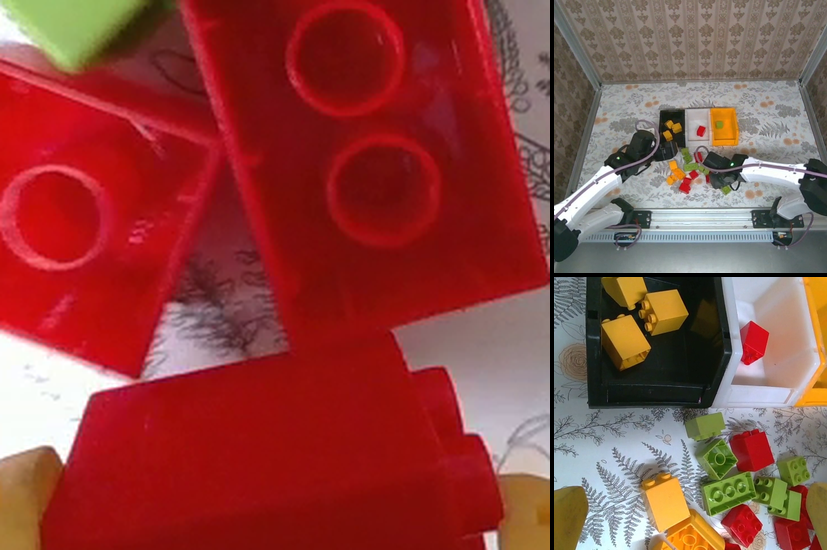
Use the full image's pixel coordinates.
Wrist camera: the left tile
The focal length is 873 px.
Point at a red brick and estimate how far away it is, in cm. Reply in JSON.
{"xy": [272, 531], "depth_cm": 7.3}
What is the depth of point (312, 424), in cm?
8.4
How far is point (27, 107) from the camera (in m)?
0.10
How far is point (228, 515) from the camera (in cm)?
7.2
